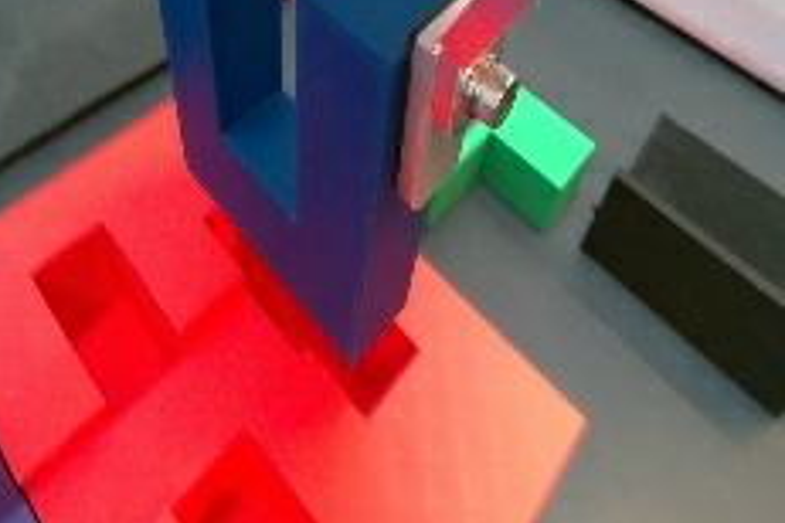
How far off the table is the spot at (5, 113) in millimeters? 21 mm.
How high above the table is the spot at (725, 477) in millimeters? 0 mm.
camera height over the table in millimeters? 243 mm.
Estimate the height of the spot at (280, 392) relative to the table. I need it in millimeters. 53 mm.
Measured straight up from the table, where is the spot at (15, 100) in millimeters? 23 mm.
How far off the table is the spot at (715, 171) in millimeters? 31 mm.
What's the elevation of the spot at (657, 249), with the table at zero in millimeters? 31 mm.
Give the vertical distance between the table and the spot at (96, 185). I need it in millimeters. 55 mm.
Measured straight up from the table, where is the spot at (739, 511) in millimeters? 0 mm.
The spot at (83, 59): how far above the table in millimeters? 24 mm.
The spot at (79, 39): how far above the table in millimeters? 32 mm.
